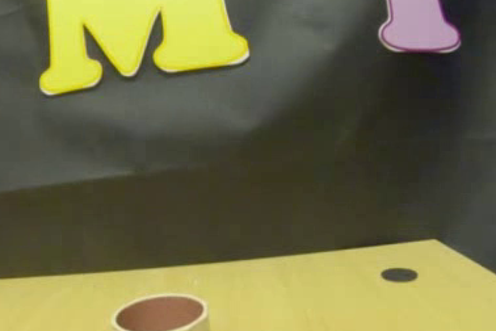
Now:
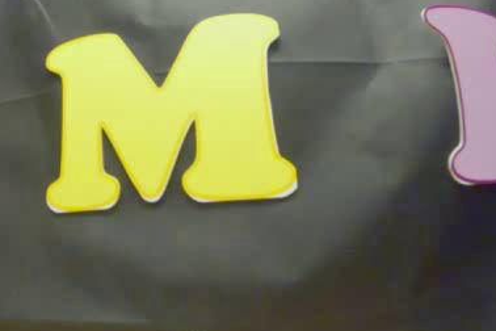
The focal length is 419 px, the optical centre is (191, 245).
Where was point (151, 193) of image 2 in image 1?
[128, 70]
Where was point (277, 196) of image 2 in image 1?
[233, 63]
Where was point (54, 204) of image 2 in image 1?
[46, 88]
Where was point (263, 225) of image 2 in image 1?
[223, 86]
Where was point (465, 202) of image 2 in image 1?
[399, 66]
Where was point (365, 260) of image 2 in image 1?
[313, 114]
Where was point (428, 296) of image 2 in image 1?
[373, 145]
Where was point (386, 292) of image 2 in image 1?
[335, 141]
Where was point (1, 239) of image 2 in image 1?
[3, 124]
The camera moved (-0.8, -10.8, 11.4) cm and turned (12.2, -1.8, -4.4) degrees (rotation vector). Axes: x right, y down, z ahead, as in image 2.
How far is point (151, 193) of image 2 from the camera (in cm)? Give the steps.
Same point in image 1: (128, 70)
Lens distortion: too large to triangulate
Depth ≈ 56.4 cm
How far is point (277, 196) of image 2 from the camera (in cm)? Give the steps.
Same point in image 1: (233, 63)
Lens distortion: too large to triangulate
Depth ≈ 53.9 cm
